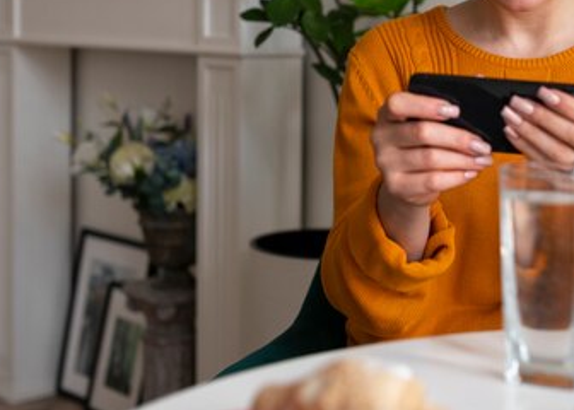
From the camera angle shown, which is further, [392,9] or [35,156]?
[35,156]

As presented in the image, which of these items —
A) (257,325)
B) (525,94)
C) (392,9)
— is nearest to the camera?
(525,94)

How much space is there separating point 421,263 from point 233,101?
1.46 meters

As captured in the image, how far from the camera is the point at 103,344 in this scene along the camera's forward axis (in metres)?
3.28

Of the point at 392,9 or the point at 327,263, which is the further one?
the point at 392,9

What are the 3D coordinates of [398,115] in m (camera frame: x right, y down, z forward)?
(0.10, -0.08, 1.01)

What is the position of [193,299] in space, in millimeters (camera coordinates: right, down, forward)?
(-230, 234, 2853)

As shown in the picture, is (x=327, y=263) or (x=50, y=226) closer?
(x=327, y=263)

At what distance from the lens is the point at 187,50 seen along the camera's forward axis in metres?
2.73

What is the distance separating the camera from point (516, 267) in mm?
798

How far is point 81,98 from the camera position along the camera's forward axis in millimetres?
3501

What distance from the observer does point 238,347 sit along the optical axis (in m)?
2.63

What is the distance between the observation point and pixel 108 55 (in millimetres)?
3364

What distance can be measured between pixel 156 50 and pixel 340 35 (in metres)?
0.76

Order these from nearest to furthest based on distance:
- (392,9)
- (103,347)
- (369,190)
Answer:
(369,190) → (392,9) → (103,347)

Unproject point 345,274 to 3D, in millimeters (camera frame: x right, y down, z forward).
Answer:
(67, 78, 1285)

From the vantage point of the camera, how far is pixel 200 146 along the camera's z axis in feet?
8.82

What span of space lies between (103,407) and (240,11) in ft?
4.16

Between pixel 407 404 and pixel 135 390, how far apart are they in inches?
103

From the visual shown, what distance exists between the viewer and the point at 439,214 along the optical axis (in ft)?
4.13

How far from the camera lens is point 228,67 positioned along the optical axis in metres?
2.61

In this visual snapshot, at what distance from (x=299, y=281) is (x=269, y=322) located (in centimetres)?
16

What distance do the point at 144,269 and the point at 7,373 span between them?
0.56 meters
